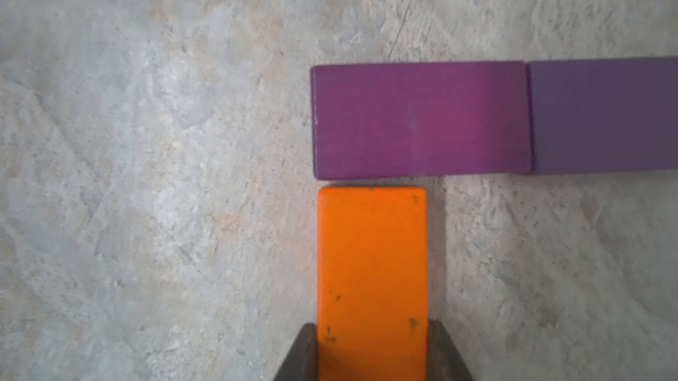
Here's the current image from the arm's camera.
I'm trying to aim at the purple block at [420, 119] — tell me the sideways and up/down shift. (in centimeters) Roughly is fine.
right by 1 centimeter, then up by 5 centimeters
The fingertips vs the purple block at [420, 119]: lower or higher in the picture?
lower
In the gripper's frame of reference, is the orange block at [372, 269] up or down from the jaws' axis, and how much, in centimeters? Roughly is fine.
up by 2 centimeters
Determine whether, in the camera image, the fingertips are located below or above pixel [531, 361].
above
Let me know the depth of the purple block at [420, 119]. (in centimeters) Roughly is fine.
9 centimeters
